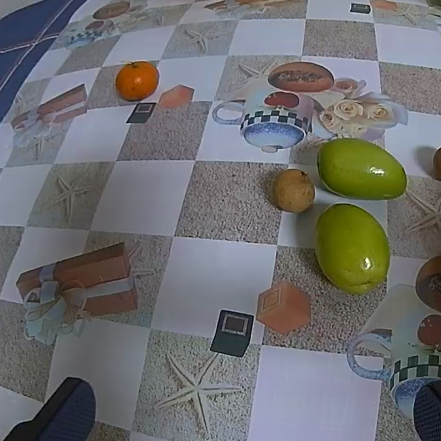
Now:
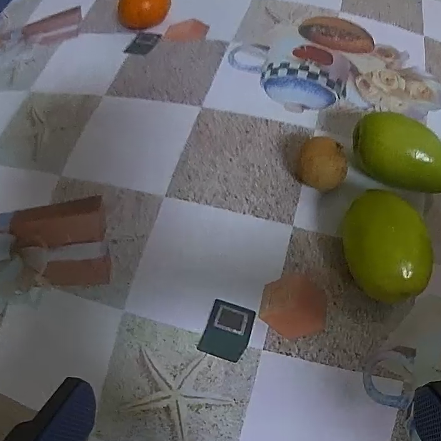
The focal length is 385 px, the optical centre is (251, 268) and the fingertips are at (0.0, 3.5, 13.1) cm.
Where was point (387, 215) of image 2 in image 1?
[344, 223]
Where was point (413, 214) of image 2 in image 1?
[368, 219]
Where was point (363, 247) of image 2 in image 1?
[328, 251]
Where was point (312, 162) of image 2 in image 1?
[283, 191]
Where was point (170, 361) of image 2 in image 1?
[190, 362]
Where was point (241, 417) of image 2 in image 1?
[249, 401]
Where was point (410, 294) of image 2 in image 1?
[376, 284]
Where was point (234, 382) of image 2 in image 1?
[241, 373]
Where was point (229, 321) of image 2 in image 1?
[233, 326]
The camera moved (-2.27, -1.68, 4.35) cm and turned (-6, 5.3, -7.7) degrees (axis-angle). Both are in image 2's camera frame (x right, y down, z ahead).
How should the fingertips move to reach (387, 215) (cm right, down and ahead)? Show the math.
Match in image 1: (344, 223)
Lens distortion: small
Corrected for the turn = (344, 223) rotated by (6, -5.3, 7.7) degrees = (316, 193)
Parallax in x = 316 - 387 = -71 px
Pixels from centre = 316 - 251 = 65 px
Depth = (focal length * move right - pixels from centre * move ahead) / parallax = (385 * (-2.27) - 65 * 4.35) / (-71) = (-873.95 - 282.75) / (-71) = -1156.7 / (-71) = 16.3 cm
Right of the camera ~ 6.1 cm
Down from the camera ~ -2.3 cm
From the fingertips = (right, down, depth) - fingertips = (6.1, -2.3, 16.3) - (0.0, 3.5, 13.1) = (6.1, -5.8, 3.2) cm
Between the fingers? no
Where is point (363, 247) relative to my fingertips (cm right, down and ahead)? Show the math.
Match in image 1: (328, 251)
Lens distortion: small
Corrected for the turn = (328, 251) rotated by (6, -5.3, 7.7) degrees = (296, 219)
Parallax in x = 296 - 363 = -67 px
Pixels from centre = 296 - 251 = 45 px
Depth = (focal length * move right - pixels from centre * move ahead) / parallax = (385 * (-2.27) - 45 * 4.35) / (-67) = (-873.95 - 195.75) / (-67) = -1069.7 / (-67) = 16.0 cm
Right of the camera = (x - centre x) * depth / focal length = (363 - 251) * 16.0 / 385 = 4.7 cm
Down from the camera = (y - centre y) * depth / focal length = (247 - 268) * 16.0 / 385 = -0.9 cm
From the fingertips = (right, down, depth) - fingertips = (4.7, -0.9, 16.0) - (0.0, 3.5, 13.1) = (4.7, -4.4, 2.9) cm
Between the fingers? no
